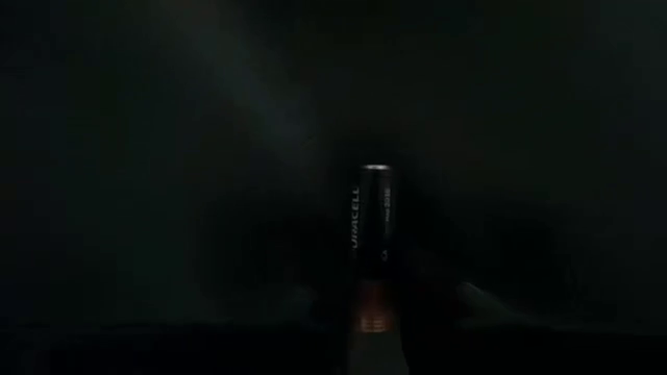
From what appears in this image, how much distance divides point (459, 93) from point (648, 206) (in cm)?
6.0

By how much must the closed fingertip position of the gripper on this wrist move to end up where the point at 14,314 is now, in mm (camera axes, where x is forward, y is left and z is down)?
(1, 116, 22)

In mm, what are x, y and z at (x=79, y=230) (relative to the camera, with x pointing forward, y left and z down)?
(105, 81, 13)

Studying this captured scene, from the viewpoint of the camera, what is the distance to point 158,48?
97 mm

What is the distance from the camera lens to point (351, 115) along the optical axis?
9.5cm

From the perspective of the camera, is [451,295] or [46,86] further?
[46,86]

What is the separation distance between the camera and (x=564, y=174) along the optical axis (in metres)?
0.093

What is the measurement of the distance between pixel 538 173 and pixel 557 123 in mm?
14

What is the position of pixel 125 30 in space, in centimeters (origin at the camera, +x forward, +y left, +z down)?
(9.8, 6.2, -4.6)

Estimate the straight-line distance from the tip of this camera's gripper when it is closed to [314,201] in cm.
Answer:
2.5

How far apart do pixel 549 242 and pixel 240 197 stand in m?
0.089

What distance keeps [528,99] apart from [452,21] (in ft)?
0.097

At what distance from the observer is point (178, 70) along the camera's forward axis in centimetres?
9.8

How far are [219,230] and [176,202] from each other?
16mm

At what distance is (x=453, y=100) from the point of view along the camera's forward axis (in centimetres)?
9.3

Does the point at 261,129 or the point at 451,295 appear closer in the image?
the point at 451,295

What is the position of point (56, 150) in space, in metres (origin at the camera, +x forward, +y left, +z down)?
(0.103, 0.086, -0.012)

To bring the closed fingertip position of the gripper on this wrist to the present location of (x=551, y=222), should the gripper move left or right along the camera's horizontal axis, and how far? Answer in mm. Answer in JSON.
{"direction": "right", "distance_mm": 50}

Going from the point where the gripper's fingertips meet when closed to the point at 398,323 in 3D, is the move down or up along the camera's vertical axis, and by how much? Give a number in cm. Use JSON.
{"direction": "down", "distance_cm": 1.8}

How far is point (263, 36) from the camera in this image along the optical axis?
0.095 m

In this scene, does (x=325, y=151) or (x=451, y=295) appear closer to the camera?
(x=451, y=295)

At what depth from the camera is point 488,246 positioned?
96mm

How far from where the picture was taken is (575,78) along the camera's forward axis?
0.090 meters

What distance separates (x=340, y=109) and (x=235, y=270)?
0.057m

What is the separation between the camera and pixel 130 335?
35 mm
